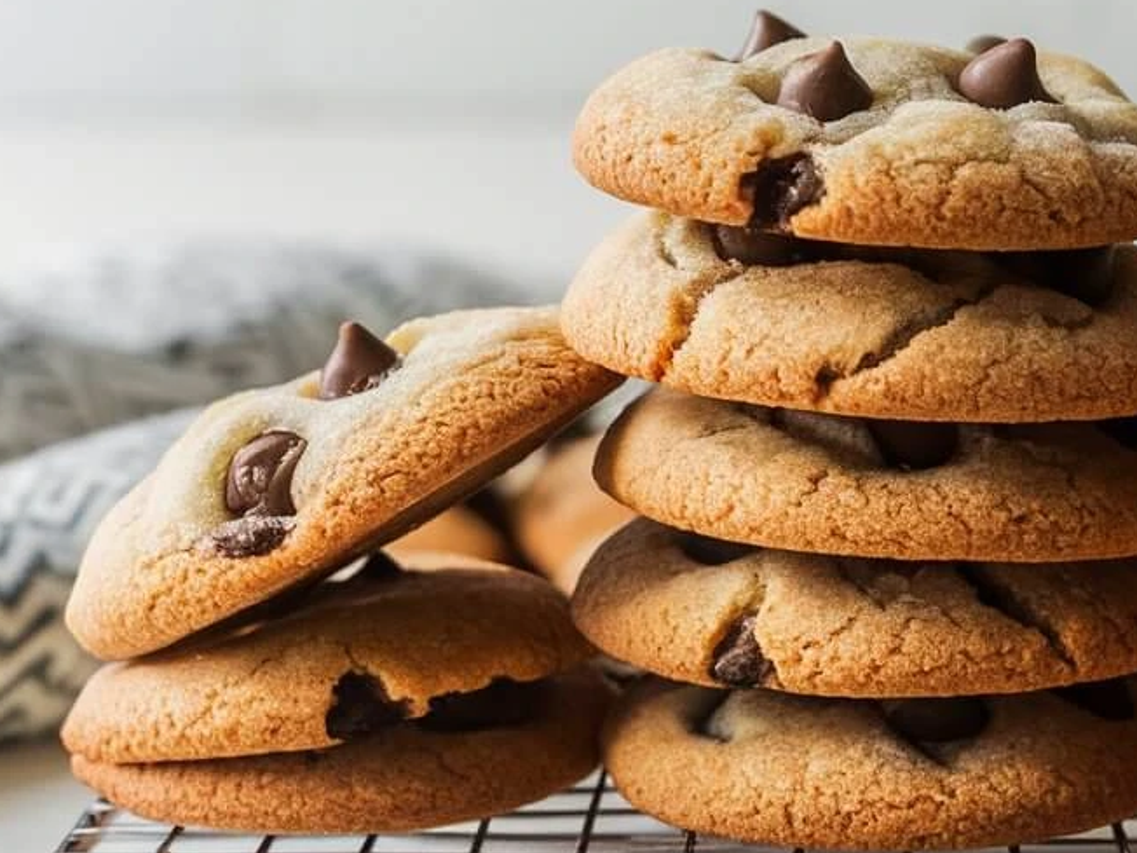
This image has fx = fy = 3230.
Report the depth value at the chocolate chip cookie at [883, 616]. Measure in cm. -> The camera is 38.2 centimetres from the chocolate chip cookie at [883, 616].
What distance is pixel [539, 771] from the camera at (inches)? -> It's roughly 15.9 inches from the lens.
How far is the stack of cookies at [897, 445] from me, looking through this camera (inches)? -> I'd estimate 15.1 inches.
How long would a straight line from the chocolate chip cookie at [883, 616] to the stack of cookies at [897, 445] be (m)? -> That's roughly 0.020 metres.
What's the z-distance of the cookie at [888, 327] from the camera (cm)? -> The cookie at [888, 327] sits about 37.4 centimetres away.
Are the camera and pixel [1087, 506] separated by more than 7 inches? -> yes
